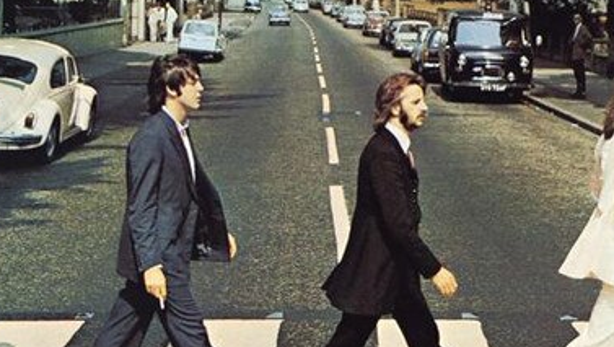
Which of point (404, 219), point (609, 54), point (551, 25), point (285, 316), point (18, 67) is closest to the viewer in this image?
point (404, 219)

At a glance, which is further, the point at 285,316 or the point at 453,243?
the point at 453,243

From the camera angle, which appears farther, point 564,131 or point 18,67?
point 564,131

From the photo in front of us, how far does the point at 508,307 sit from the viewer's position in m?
8.62

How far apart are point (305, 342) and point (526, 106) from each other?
20584 millimetres

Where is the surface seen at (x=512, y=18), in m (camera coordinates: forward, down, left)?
(29.46, -3.79, -5.03)

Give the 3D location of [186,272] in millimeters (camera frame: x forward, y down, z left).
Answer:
(5766, 481, 583)

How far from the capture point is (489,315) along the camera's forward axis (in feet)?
27.5

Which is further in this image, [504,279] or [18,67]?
[18,67]

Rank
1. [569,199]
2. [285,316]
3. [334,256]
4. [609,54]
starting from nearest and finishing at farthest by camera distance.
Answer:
1. [285,316]
2. [334,256]
3. [569,199]
4. [609,54]

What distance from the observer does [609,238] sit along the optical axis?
5584 mm

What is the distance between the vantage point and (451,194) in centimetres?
1397

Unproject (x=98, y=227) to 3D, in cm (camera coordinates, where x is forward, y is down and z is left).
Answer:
(1182, 53, 207)

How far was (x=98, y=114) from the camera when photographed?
2426 cm

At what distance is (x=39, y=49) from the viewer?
17.8 m

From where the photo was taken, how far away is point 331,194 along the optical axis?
1391 centimetres

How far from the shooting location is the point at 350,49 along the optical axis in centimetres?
5374

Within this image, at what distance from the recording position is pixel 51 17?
134 ft

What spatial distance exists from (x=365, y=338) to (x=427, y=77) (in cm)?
2969

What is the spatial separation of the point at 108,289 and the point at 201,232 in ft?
11.1

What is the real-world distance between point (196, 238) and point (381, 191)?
3.43 feet

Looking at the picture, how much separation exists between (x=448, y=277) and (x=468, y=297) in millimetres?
3592

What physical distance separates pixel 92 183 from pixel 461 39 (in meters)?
15.8
